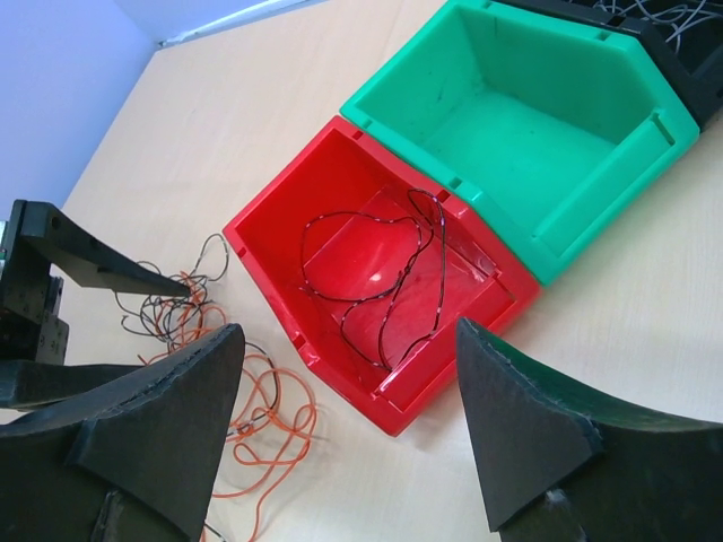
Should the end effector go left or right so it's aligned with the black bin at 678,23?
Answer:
Should be right.
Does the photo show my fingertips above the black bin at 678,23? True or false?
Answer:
False.
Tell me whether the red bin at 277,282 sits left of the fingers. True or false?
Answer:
true
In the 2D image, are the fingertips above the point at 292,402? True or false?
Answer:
True.
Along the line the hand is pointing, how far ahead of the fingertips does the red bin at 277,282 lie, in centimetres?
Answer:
10.3 centimetres ahead.
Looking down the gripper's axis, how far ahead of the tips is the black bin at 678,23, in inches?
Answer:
I'd say 8.7 inches.
